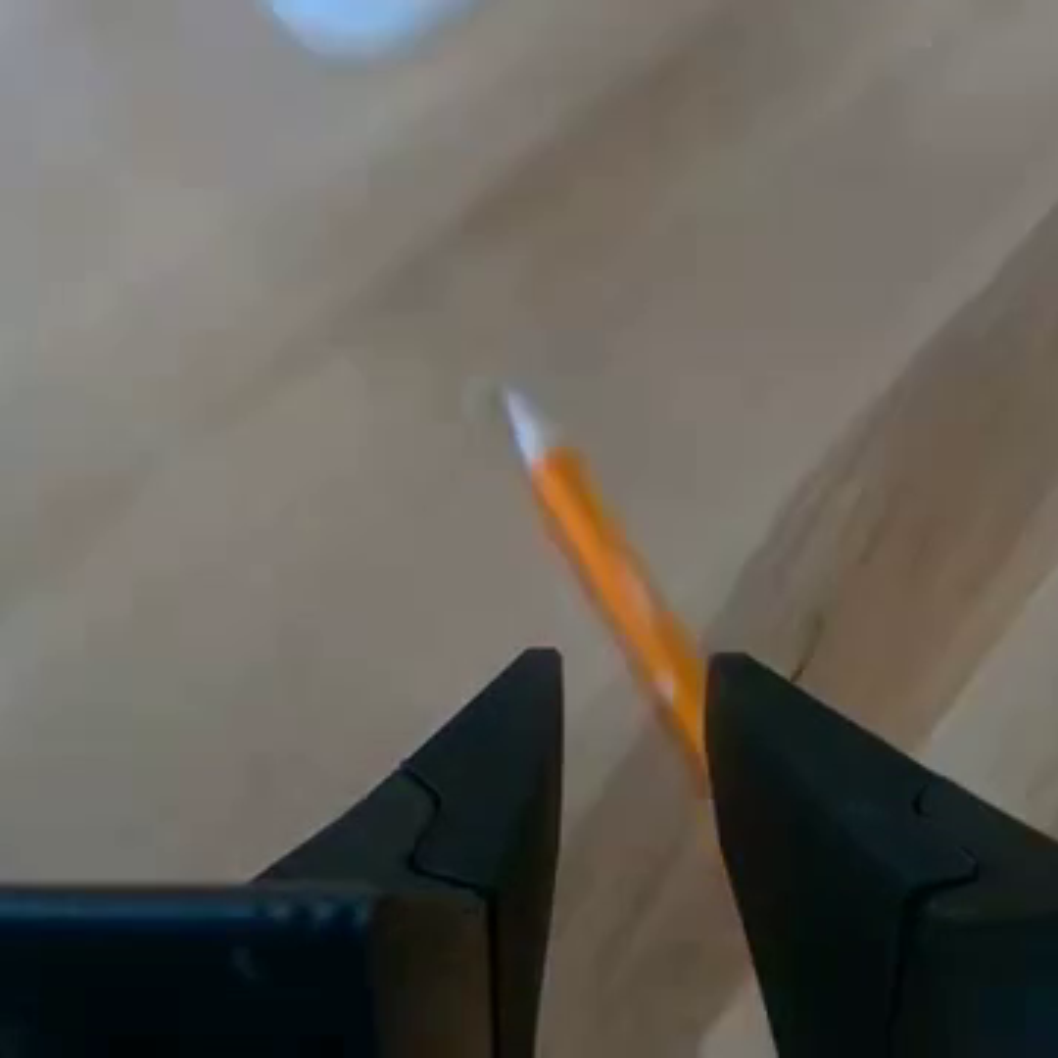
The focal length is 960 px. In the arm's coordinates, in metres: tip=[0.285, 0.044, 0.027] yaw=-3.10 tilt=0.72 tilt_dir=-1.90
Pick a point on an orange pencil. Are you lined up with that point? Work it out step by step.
Orange pencil: at (601, 574)
Spot straight below the gripper: (567, 733)
Offset right in the image ≈ 0.006 m
Offset up in the image ≈ 0.024 m
Image right, in the arm's axes = (cos(yaw), sin(yaw)) = (cos(-3.10), sin(-3.10)) = (-0.999, -0.042)
Image up, in the arm's axes = (-sin(yaw), cos(yaw)) = (0.042, -0.999)
Move = offset right × image right + offset up × image up = 0.006 × (-0.999, -0.042) + 0.024 × (0.042, -0.999) = (-0.005, -0.024) m
New position = tip + move = (0.285, 0.044) + (-0.005, -0.024) = (0.280, 0.020) m
Distance to move = √((-0.005)² + (-0.024)²) = 0.025 m
Lined up (within 0.02 m)? 0.025 ≥ 0.02, so no
